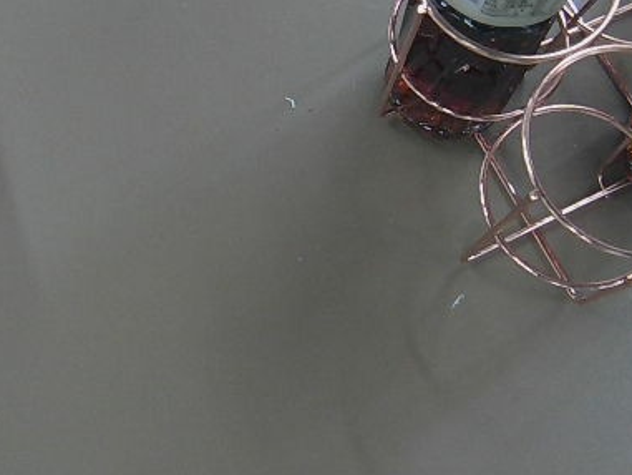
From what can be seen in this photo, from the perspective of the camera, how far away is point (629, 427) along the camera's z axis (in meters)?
0.381

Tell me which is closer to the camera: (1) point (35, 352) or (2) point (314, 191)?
(1) point (35, 352)

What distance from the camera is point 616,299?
398 mm

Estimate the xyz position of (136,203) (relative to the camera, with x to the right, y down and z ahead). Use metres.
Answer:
(-0.092, -0.017, 0.393)

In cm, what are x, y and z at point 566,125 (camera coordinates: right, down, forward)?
(13.5, -6.1, 42.2)

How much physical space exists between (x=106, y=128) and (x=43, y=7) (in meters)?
0.082

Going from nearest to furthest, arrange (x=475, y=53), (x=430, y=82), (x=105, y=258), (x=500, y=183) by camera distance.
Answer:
1. (x=475, y=53)
2. (x=430, y=82)
3. (x=105, y=258)
4. (x=500, y=183)

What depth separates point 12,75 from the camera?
0.406 metres

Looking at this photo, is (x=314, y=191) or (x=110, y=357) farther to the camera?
(x=314, y=191)

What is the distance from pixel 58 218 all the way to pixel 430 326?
19.5cm

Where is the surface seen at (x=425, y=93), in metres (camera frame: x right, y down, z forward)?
(0.051, -0.067, 0.363)

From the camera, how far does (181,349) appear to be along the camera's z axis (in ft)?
1.229

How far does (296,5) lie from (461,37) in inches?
6.00

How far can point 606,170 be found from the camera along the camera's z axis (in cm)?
41.2

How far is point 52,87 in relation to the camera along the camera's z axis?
0.406 metres

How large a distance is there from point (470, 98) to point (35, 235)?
22.4cm

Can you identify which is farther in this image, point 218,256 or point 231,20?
point 231,20

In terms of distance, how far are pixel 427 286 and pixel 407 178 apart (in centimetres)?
5.8

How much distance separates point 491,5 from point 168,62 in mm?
190

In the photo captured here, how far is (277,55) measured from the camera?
42.1cm

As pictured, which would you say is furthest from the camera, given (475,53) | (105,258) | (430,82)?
(105,258)

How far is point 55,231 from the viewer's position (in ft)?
1.265

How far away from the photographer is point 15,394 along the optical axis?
363 mm
